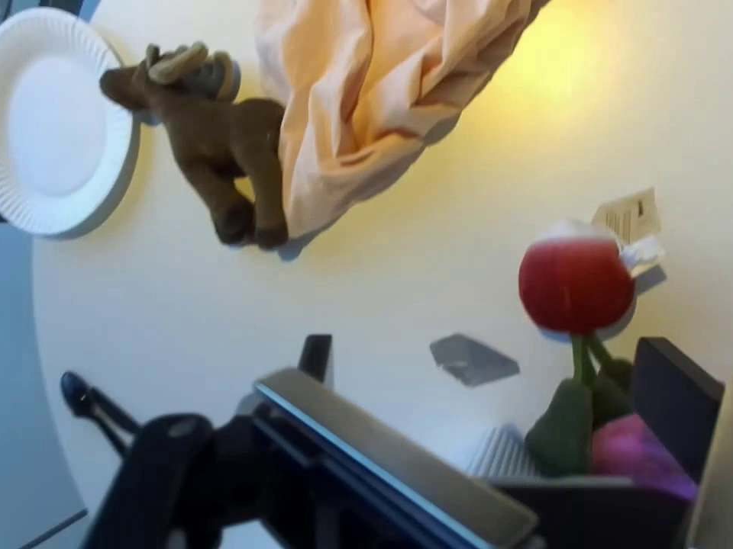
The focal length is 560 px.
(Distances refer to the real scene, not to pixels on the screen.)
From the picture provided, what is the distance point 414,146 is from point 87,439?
19.83 inches

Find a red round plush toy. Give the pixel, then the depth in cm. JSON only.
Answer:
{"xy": [576, 281], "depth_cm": 37.9}

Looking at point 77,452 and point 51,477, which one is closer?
point 77,452

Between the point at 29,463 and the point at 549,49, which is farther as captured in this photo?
the point at 29,463

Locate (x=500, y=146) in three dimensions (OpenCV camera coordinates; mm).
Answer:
(107, -102, 445)

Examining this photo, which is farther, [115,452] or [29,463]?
[29,463]

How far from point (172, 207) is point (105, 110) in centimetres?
12.7

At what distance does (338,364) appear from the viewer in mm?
522

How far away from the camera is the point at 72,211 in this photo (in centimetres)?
60.0

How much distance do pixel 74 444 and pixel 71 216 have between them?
27.0 cm

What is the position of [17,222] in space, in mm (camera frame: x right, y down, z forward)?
(-377, -56, 615)

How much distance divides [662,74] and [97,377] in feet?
2.043

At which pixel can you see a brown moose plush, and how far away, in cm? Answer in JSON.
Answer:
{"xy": [217, 136], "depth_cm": 47.7}

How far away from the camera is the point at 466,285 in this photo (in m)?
0.468

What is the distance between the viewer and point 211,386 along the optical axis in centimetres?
58.0

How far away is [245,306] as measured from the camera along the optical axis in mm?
555

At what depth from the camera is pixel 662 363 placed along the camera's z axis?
0.132m

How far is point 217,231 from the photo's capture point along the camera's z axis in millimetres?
508

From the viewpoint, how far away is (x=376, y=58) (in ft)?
1.413
